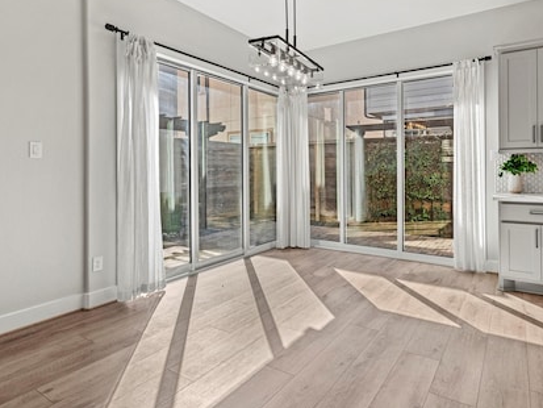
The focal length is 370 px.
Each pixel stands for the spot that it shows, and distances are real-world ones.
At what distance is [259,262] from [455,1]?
12.2 ft

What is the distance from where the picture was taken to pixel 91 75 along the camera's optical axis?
10.5ft

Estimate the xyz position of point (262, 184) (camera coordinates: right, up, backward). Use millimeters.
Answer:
(-120, 288, -5385)

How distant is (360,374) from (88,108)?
290cm

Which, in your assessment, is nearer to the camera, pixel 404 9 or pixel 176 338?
pixel 176 338

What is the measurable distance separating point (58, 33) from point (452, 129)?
413 cm

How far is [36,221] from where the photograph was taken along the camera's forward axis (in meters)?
2.99

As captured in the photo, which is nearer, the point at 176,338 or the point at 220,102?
the point at 176,338

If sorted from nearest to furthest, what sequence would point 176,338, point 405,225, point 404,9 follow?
point 176,338 → point 404,9 → point 405,225

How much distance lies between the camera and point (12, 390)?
2164 millimetres

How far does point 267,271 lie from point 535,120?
10.5 feet

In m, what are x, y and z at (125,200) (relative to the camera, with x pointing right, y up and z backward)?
(-1.28, 0.04, -3.41)

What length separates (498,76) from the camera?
3.60 m

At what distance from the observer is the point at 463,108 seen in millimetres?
4041

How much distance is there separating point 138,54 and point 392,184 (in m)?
3.39

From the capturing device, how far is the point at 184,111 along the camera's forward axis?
413 cm

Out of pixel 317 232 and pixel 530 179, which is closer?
pixel 530 179

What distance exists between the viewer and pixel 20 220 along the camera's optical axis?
2.90 m

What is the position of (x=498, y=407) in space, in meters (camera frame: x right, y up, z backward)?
(1.12, -0.99, -1.85)

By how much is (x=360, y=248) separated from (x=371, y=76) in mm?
2337

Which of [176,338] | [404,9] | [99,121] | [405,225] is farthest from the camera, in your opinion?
[405,225]

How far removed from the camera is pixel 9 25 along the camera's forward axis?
2.73 meters

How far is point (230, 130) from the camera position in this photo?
480cm
